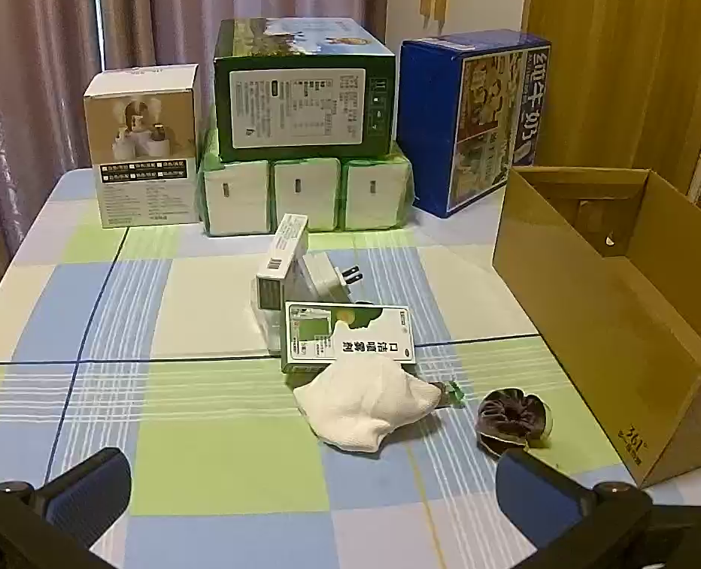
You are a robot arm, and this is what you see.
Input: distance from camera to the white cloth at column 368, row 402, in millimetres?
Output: About 427 mm.
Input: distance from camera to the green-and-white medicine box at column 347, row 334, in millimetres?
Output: About 483 mm.
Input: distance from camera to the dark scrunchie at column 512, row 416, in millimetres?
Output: About 434 mm.
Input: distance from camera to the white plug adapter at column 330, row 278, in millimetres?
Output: About 519 mm.
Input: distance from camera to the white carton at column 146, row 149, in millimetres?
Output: About 632 mm.
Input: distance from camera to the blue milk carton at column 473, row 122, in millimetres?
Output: About 705 mm.
